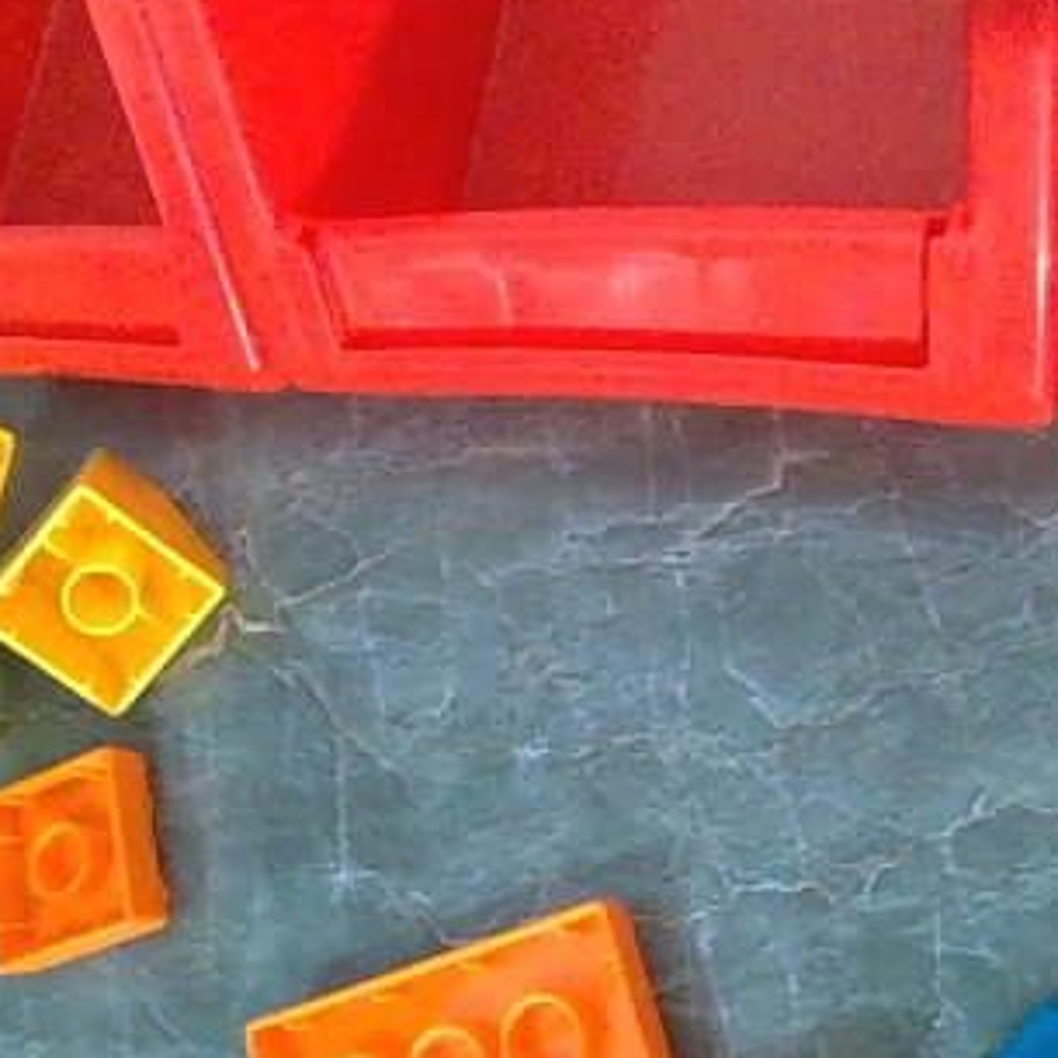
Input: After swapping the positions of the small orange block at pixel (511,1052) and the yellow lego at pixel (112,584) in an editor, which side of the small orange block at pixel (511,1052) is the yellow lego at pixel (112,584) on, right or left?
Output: Right.
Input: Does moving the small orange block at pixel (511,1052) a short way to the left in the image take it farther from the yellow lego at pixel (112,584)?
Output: No.
